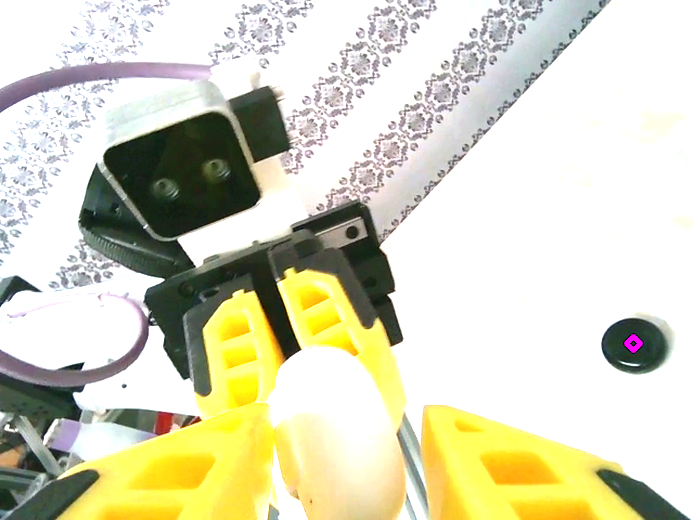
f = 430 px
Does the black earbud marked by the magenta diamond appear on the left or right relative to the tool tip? Right
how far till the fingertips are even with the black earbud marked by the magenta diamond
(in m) 0.23 m
